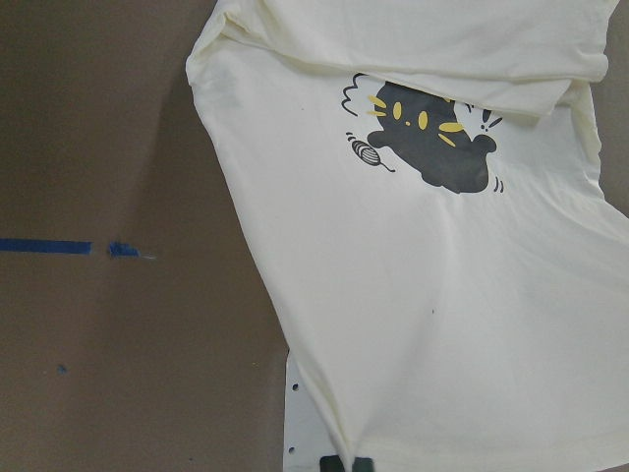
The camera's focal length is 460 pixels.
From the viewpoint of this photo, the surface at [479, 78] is 45.0 centimetres away.
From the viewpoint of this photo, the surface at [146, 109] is 39.1 centimetres away.
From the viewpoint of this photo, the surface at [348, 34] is 39.4 centimetres away.
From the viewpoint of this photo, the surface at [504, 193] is 47.6 centimetres away.
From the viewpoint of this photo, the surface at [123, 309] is 38.1 centimetres away.
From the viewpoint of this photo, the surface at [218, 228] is 40.4 centimetres away.
